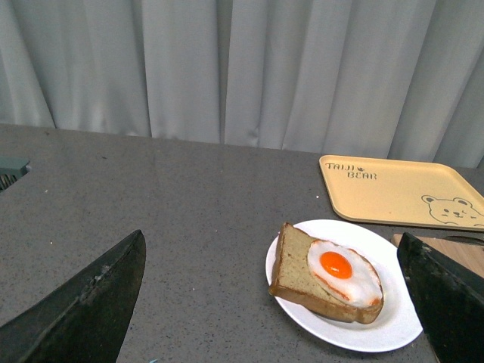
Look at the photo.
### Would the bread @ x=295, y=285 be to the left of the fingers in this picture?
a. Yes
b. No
b.

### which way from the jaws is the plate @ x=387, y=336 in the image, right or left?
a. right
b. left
a.

